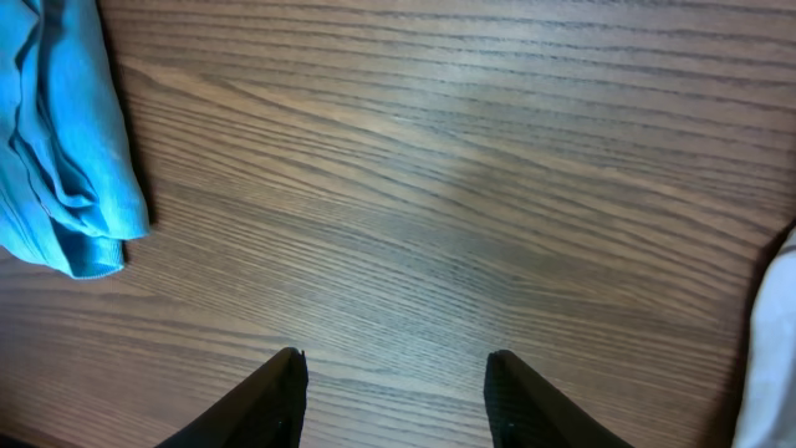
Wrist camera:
[request] The gripper must shift which way to line up with the blue fabric at column 72, row 207, left or right?
Options: left | right
[reply] left
[request] How far in the gripper's pointing direction does the blue fabric at column 72, row 207 lie beyond the fingertips?
Options: 8 cm | 17 cm
[reply] 17 cm
